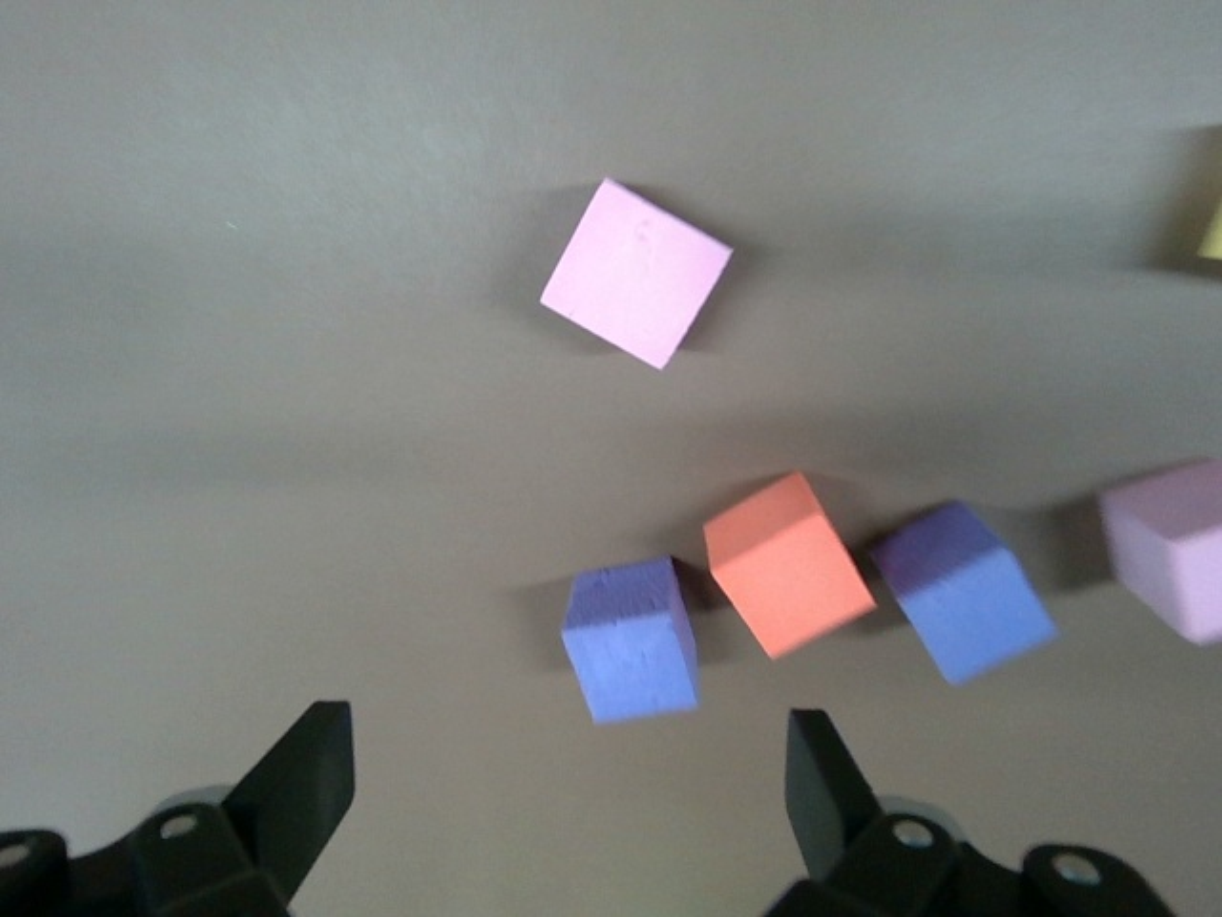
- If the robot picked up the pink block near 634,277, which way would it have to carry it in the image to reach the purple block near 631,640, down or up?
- down
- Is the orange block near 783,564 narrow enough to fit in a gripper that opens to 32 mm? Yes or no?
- no
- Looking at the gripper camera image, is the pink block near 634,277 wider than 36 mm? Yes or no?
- yes
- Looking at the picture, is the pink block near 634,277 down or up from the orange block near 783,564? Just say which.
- up
